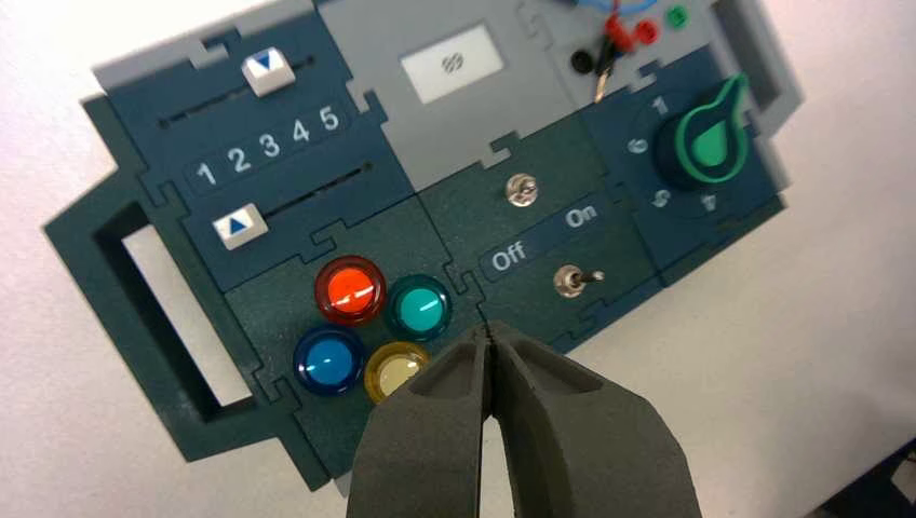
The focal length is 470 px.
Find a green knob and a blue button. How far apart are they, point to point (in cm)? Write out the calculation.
Green knob: pixel (701, 150), depth ≈ 24.6 cm
Blue button: pixel (328, 350), depth ≈ 21.1 cm
Gap in the image plane ≈ 21.2 cm
Depth gap = 24.6 − 21.1 = 3.5 cm
Total distance = √(gap in the image plane² + depth gap²) = √(21.2² + 3.5²) = 21.5 cm
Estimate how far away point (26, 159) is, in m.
0.259
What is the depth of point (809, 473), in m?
0.389
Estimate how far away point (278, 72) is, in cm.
20.5
